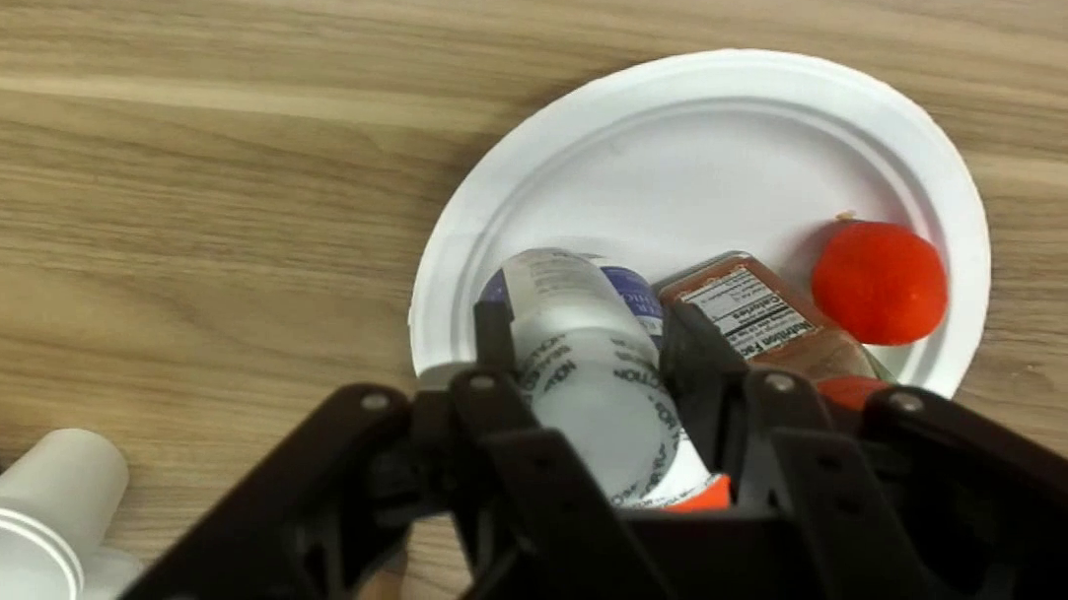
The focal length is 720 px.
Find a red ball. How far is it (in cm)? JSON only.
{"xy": [879, 283], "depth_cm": 25.0}
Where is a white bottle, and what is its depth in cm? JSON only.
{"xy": [597, 407], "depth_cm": 15.5}
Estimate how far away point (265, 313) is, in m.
0.308
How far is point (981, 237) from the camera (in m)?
0.261
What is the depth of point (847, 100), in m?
0.243
